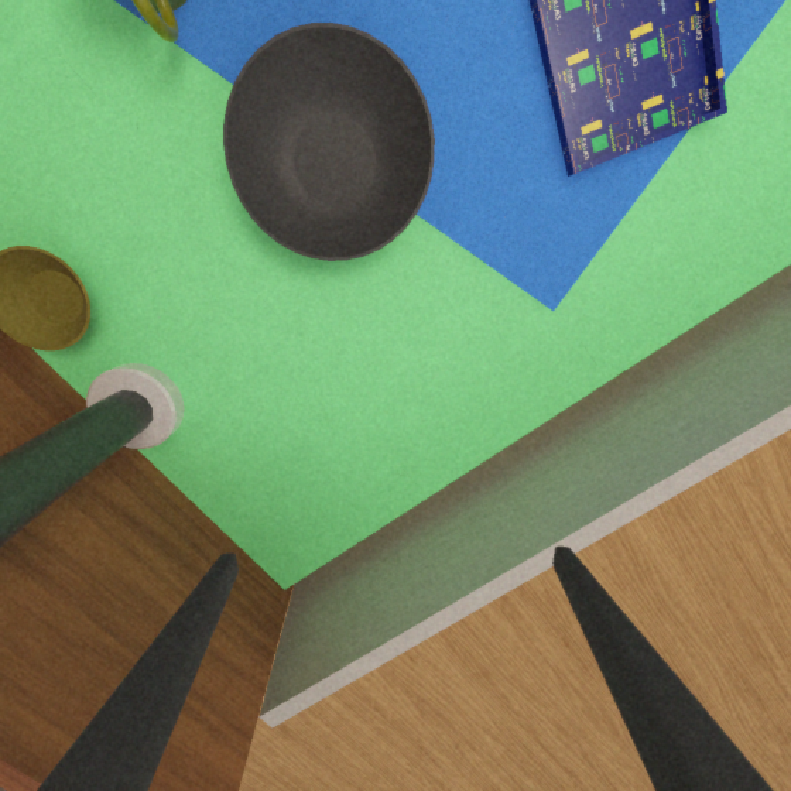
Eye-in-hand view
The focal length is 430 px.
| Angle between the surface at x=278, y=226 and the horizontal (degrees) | 57 |
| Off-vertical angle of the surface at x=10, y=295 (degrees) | 39 |
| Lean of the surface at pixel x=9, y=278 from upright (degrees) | 38 |
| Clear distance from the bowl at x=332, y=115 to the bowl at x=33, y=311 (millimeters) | 171 |
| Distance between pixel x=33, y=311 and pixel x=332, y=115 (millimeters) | 346 |
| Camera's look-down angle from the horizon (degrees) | 71 |
